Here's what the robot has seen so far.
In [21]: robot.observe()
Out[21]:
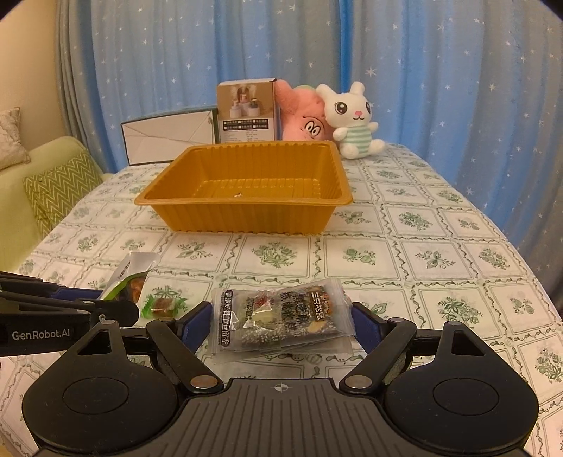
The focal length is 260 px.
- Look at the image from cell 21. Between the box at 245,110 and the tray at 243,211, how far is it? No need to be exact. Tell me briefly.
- Around 365 mm, point to point.
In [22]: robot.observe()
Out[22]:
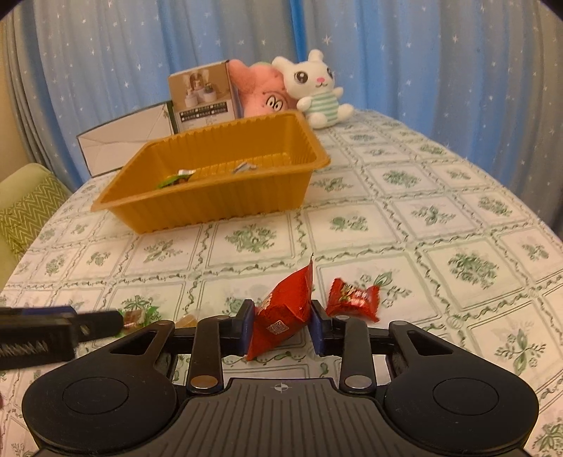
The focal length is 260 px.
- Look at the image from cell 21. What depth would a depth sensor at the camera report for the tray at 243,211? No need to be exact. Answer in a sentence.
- The depth is 308 mm.
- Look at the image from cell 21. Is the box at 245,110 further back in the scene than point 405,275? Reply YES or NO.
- YES
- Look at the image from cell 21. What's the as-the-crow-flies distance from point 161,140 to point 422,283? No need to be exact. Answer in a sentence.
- That's roughly 639 mm.
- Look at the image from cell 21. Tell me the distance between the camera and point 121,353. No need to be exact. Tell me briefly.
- 62 mm, roughly.
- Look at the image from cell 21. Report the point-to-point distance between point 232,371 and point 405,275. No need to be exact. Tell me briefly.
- Estimated: 205 mm.
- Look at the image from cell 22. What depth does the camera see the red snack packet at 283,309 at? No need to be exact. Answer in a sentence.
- Its depth is about 124 mm.
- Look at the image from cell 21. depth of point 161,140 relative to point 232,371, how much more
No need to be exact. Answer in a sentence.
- Point 161,140 is 397 mm farther back.
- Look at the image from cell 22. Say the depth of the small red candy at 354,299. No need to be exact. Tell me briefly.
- Looks like 170 mm.
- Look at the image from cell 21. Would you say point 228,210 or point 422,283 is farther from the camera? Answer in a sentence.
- That would be point 228,210.
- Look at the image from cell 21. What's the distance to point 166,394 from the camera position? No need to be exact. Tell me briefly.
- 49 mm.
